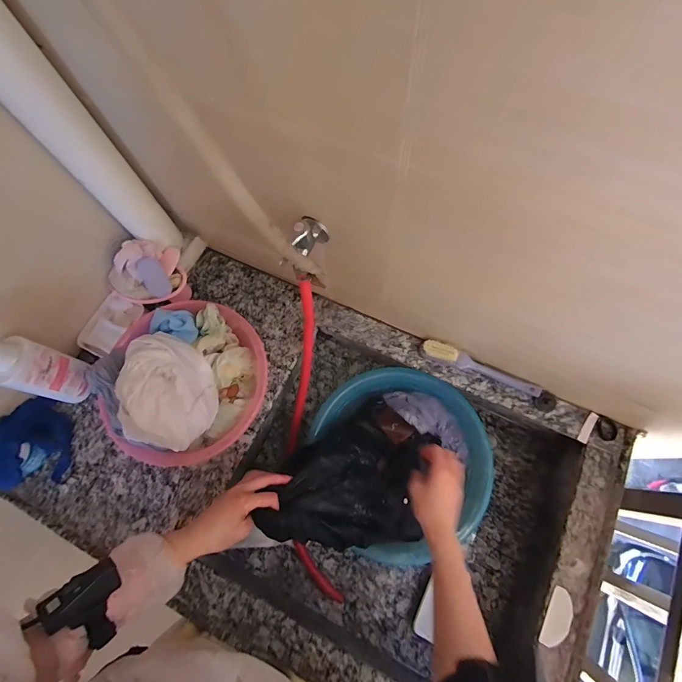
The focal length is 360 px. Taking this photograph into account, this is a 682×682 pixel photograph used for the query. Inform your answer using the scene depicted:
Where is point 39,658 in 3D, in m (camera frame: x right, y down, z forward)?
(-0.295, 0.312, 0.357)

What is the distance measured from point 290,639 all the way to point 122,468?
405 millimetres

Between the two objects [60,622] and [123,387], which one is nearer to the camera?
[60,622]

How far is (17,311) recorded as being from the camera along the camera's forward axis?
611mm

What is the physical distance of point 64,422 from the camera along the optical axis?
0.708 meters

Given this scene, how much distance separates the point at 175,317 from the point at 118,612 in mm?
416

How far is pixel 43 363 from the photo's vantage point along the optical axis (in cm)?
59.6

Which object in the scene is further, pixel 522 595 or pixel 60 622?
pixel 522 595

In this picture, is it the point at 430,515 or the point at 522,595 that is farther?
the point at 522,595

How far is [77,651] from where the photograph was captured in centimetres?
37.9

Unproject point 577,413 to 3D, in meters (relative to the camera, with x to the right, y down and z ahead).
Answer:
(0.432, 0.133, 0.666)

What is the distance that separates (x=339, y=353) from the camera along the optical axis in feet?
2.925

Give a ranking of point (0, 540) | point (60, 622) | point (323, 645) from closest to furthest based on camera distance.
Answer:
point (60, 622) < point (323, 645) < point (0, 540)

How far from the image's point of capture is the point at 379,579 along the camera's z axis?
0.738 metres

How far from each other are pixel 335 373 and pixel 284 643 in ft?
1.670

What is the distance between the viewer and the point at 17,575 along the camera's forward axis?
0.668 meters

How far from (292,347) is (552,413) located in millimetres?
501

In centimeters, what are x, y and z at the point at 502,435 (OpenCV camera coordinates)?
(36.1, 21.1, 81.1)

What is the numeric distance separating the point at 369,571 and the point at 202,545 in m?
0.401

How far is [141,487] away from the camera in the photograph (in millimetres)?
649

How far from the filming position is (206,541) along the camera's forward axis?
49.4cm

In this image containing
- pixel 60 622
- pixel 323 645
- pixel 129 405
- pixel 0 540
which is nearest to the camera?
pixel 60 622

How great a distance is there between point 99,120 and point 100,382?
15.37 inches
